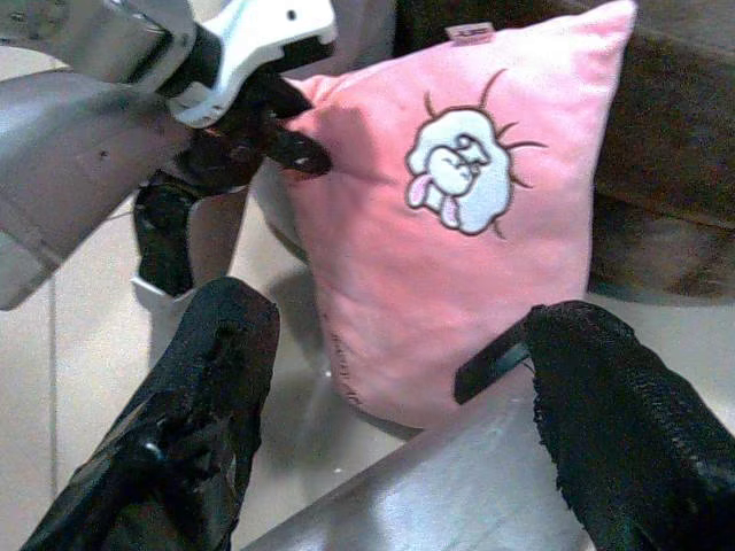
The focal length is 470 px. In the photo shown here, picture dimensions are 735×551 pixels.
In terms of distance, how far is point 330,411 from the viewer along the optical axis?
0.552 m

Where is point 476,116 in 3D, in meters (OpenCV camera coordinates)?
(0.074, -0.103, 0.303)

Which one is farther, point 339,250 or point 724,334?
point 724,334

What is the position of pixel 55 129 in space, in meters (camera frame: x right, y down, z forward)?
(-0.166, -0.078, 0.248)

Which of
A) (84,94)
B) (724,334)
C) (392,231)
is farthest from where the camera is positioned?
(724,334)

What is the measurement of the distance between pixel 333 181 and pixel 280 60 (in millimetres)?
108

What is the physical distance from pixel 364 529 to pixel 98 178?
0.835ft

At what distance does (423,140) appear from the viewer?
1.047ft

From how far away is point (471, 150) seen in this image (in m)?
0.309

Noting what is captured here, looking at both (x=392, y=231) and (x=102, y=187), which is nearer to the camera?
(x=102, y=187)

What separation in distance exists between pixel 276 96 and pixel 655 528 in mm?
310

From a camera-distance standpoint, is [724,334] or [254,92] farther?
[724,334]

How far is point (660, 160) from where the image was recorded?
33.1 centimetres

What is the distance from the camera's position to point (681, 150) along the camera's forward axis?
31.7 centimetres

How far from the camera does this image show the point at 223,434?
0.066 metres

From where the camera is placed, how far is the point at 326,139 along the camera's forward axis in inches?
13.66

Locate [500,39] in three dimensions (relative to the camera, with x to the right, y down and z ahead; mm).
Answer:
(89, -152, 298)

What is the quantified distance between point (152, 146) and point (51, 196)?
0.074m

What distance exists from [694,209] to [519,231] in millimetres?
162

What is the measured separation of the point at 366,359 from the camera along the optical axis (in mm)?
424

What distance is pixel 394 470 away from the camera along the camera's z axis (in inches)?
5.41

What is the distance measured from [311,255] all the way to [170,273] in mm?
126

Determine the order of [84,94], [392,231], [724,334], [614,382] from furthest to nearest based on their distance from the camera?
[724,334] → [392,231] → [84,94] → [614,382]
